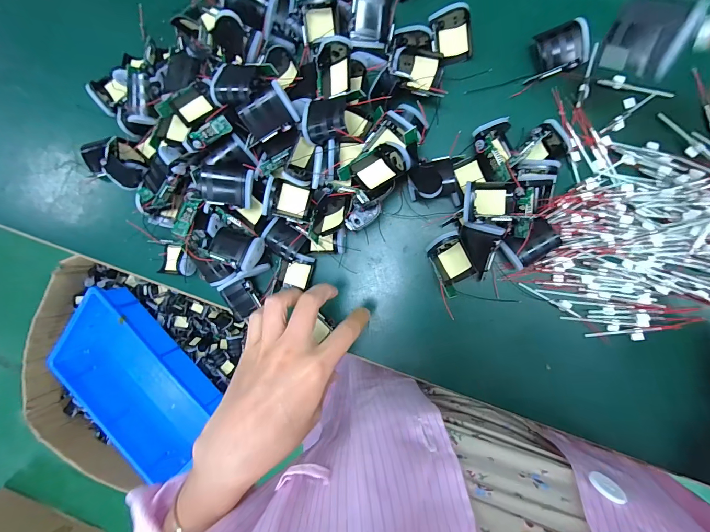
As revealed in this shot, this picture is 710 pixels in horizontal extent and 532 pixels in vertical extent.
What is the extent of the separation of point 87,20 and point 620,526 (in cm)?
79.7

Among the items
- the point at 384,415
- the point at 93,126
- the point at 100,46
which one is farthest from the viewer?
the point at 100,46

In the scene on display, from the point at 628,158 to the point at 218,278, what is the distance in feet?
1.299

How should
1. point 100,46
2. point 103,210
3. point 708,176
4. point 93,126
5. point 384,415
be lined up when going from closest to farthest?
point 384,415 < point 708,176 < point 103,210 < point 93,126 < point 100,46

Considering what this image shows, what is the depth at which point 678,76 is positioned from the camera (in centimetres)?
27.9

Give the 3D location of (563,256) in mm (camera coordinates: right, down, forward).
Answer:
(185, -8, 294)

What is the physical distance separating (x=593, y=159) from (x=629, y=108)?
52mm

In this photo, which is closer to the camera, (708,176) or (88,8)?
(708,176)

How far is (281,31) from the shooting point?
1.065 ft

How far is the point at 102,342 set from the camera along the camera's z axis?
33.96 inches

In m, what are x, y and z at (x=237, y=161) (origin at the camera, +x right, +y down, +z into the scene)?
(-0.108, -0.095, 0.303)

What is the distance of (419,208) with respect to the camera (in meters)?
0.325

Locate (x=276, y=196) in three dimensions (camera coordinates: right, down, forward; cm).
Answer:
(-7.3, -6.5, 30.7)

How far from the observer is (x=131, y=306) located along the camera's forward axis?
2.442 ft

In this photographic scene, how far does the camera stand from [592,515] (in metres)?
0.185

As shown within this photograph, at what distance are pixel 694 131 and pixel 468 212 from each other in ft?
0.662

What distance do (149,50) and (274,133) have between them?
0.191 meters

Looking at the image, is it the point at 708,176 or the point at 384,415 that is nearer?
the point at 384,415

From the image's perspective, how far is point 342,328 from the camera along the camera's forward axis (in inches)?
10.25

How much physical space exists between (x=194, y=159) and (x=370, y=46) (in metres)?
0.194

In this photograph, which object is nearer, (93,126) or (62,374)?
(93,126)

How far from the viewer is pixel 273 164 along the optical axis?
0.990 feet

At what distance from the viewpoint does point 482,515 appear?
0.606 feet
